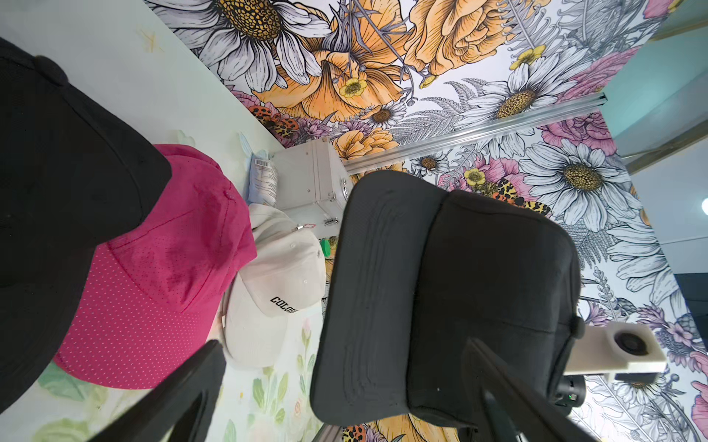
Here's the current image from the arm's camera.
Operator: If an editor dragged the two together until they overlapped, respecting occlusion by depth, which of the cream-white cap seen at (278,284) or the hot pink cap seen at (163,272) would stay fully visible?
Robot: the hot pink cap
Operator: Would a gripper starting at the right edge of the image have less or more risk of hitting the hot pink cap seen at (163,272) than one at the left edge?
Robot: less
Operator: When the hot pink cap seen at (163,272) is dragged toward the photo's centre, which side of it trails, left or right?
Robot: left
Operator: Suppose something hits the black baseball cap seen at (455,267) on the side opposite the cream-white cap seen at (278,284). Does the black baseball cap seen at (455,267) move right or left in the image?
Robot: left
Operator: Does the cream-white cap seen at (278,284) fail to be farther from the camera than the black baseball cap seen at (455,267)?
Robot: no
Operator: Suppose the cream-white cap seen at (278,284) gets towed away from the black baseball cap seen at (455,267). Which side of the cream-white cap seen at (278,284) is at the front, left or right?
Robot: left
